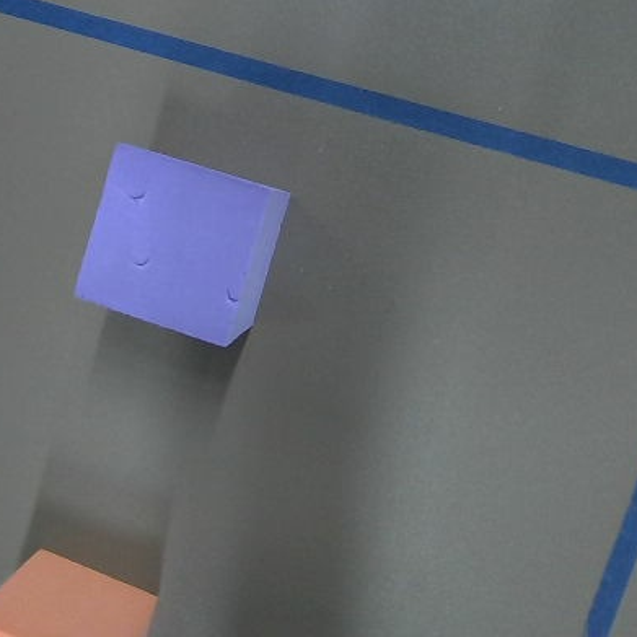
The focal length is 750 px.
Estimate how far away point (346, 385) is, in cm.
32.5
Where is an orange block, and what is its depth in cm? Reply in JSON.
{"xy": [54, 597], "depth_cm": 32.2}
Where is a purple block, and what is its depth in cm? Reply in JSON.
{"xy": [184, 233], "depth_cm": 27.5}
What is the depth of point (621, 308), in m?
0.304
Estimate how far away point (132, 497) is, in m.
0.345
